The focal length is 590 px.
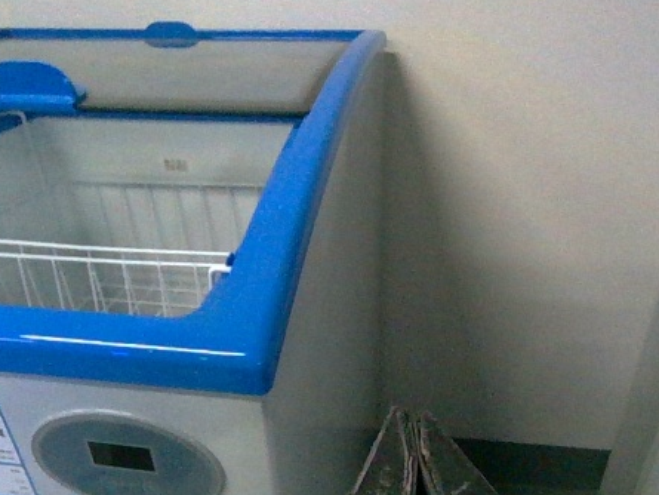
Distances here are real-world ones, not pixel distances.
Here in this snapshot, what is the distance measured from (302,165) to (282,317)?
0.485 ft

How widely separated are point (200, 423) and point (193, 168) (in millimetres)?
598

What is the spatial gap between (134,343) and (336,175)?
0.220 meters

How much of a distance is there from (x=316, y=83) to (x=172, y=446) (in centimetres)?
36.6

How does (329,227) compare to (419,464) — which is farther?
(329,227)

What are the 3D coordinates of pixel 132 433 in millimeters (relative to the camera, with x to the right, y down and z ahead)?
(-103, 97, 305)

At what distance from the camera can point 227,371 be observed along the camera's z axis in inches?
10.79

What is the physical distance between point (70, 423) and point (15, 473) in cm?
6.7

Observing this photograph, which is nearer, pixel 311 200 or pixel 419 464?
pixel 419 464

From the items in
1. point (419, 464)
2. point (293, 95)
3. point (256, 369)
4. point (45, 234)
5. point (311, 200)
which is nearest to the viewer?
point (419, 464)

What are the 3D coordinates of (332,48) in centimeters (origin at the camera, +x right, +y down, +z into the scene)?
(0.4, -22.3, 68.4)

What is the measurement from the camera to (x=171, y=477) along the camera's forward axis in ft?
1.034

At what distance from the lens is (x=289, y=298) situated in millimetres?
313

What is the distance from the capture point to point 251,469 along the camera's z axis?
0.302 meters

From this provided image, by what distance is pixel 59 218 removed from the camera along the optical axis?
862 millimetres

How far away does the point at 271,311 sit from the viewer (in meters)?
0.294

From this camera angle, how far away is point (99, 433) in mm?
309

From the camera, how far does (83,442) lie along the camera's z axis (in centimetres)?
31.6

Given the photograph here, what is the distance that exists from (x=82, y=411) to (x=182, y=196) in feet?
1.935

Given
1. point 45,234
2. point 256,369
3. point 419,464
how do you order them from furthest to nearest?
point 45,234
point 256,369
point 419,464

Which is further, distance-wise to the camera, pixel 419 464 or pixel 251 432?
pixel 251 432

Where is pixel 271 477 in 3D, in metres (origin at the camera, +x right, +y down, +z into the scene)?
(-0.030, 0.121, 0.303)

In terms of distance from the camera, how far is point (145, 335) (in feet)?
0.942
